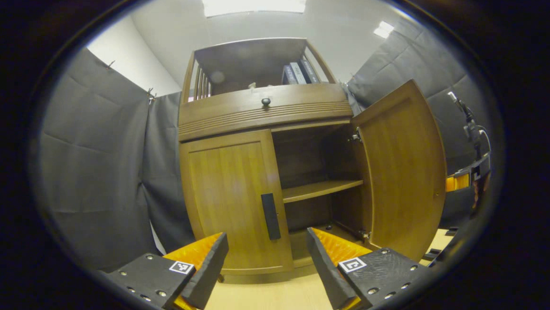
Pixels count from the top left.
> Determine the distance from the shoe cabinet near x=265, y=163 to the surface at x=177, y=69. In cm, please.
311.7
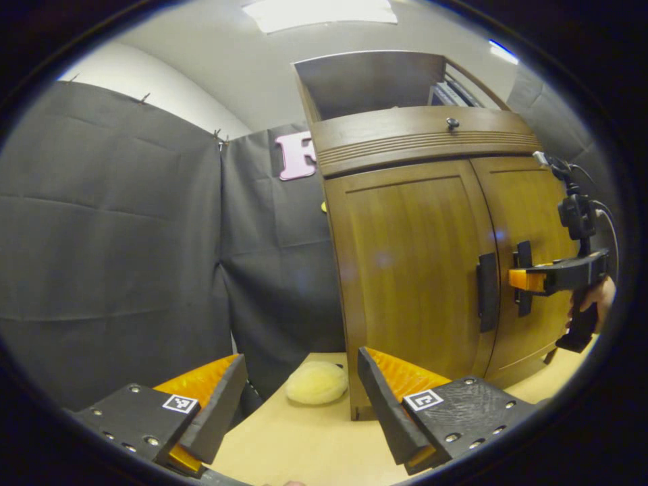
> Determine the distance from the cabinet near x=428, y=223 to the drawer knob near x=452, y=123. In cm, please.
25.5
